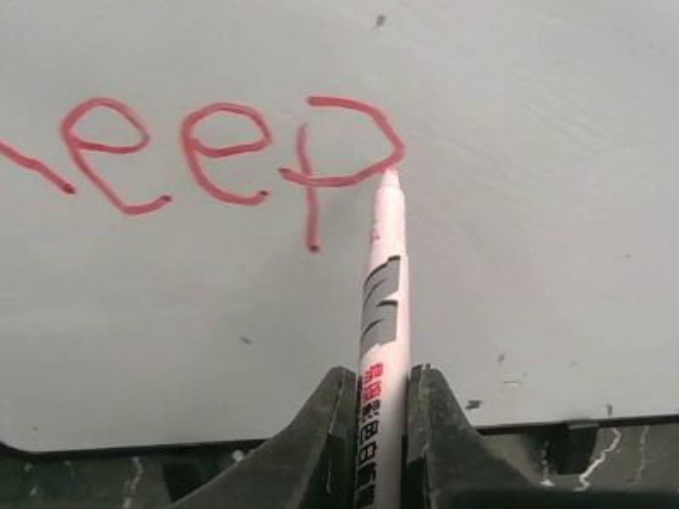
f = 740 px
Is it the case that the point at <291, 4> is closer to the camera than the point at <320, 455>? Reply YES or NO.
=> NO
Which lies at a shorter distance from the camera: the point at <380, 383> or the point at <576, 85>?
=> It looks like the point at <380, 383> is nearer.
distance from the point at <291, 4> to the point at <380, 383>?
=> They're about 0.093 m apart.
Any idea how far the point at <351, 92> is from the point at <159, 303>?
=> approx 0.095 m
